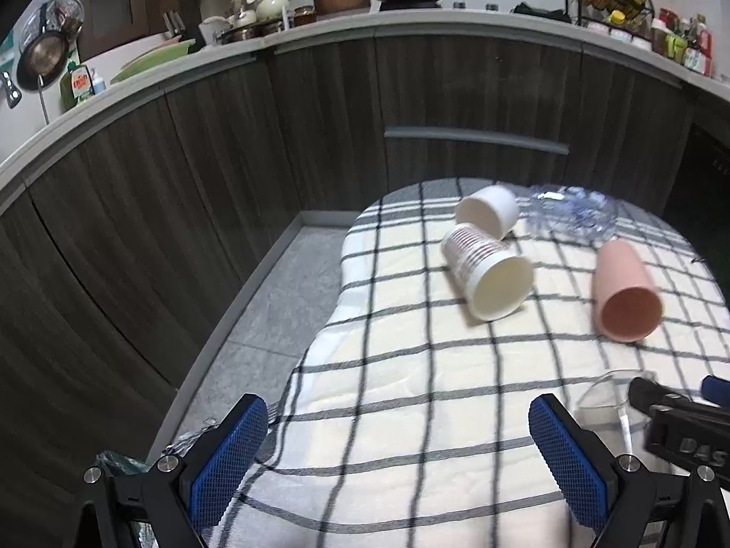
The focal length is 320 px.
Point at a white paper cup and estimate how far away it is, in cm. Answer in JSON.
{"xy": [495, 278], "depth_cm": 27.3}
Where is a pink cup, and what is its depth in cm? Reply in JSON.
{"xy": [627, 302], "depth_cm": 26.2}
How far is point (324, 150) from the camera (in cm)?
100.3
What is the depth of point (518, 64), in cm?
64.4
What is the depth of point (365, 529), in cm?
18.0
